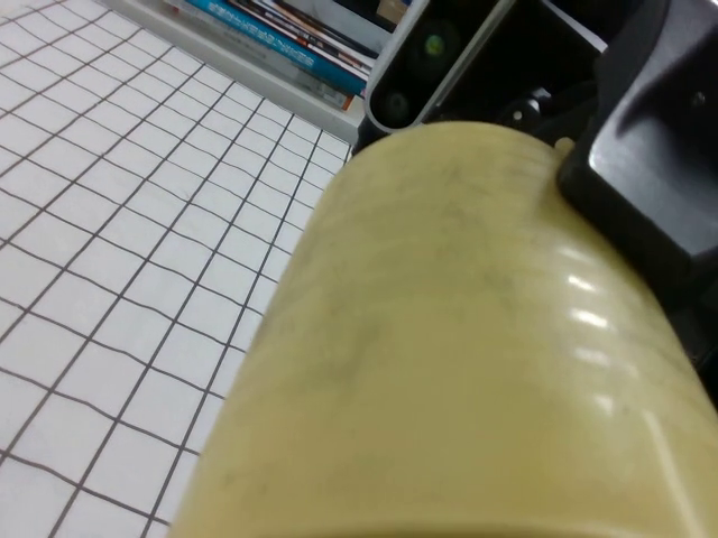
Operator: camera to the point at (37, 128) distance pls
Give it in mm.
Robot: approximately 618 millimetres
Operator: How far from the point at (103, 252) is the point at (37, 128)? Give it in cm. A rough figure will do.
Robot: approximately 17 centimetres
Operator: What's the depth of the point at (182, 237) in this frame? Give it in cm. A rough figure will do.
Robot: approximately 60 centimetres
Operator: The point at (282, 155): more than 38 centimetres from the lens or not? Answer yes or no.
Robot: yes
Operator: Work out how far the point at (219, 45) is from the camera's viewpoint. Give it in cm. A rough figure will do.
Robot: approximately 93 centimetres
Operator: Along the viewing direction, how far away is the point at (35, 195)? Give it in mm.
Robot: approximately 544 millimetres
